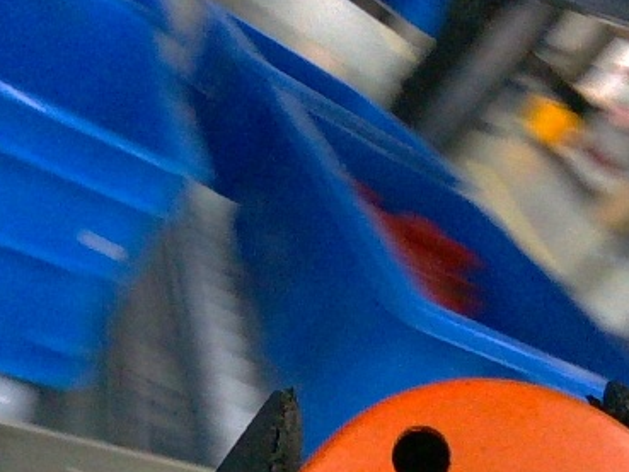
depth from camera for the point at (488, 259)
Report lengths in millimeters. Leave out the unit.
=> 801
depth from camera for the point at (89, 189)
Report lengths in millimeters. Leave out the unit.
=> 323
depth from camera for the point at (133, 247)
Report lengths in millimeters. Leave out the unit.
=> 351
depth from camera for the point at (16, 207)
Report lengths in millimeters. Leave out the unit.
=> 323
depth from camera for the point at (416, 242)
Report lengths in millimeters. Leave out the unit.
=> 777
